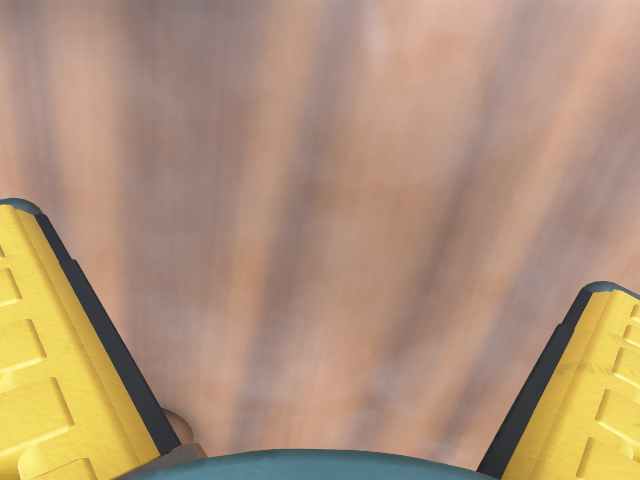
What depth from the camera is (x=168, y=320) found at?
0.217 m

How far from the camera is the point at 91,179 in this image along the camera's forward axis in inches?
7.17

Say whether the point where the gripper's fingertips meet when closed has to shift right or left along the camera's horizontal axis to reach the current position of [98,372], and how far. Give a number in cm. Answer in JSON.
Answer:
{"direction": "left", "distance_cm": 2.9}

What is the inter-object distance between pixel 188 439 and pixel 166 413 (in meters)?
0.017

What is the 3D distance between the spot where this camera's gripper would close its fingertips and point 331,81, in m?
0.079

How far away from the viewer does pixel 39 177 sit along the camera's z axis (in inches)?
7.15

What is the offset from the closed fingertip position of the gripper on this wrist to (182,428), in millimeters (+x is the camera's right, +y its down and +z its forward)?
(-65, 78, 129)

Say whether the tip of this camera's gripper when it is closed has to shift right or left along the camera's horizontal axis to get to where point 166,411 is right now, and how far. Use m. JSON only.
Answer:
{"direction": "left", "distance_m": 0.073}

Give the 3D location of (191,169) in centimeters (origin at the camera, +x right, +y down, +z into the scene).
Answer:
(-4.5, -2.5, 18.0)

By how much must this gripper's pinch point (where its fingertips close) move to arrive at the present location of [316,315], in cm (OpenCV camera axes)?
(-0.1, 1.9, 9.8)

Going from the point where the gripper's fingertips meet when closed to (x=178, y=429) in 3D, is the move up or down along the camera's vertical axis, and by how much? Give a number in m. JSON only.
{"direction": "down", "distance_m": 0.077}

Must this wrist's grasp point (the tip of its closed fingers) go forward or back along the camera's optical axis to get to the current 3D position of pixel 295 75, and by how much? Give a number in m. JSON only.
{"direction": "forward", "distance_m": 0.045}

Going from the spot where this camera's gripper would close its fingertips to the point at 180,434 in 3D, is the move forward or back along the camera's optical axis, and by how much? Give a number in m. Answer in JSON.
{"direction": "forward", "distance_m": 0.126}

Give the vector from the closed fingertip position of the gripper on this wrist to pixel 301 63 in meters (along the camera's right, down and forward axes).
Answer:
(-0.005, -0.068, 0.043)

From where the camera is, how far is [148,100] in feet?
0.548

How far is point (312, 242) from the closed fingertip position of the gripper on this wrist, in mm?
80

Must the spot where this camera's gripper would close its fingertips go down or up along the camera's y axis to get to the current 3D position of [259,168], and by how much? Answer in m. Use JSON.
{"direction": "up", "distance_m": 0.038}

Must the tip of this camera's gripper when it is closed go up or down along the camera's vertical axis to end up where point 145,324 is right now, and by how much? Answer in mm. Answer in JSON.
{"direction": "down", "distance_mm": 23}
